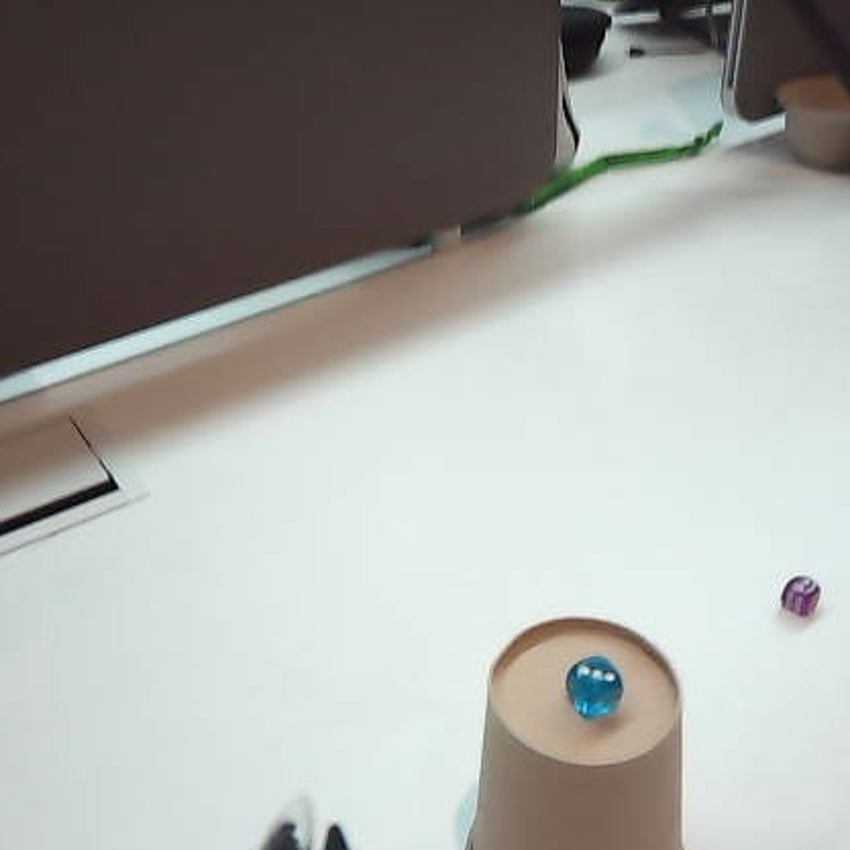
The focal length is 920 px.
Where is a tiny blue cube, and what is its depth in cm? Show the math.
Pixel: (594, 683)
Endpoints: (581, 660), (607, 713)
Size in pixels = sqrt((607 - 581)^2 + (713 - 660)^2) = 59 px
Physical size ≈ 1.5 cm
Distance from the camera = focal length * physical size / size in pixels = 920 * 1.5 / 59 = 23.4 cm
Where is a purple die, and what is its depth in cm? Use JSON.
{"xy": [802, 592], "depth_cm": 38.5}
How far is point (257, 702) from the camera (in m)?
0.379
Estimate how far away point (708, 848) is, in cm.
31.2
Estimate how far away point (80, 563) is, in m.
0.457
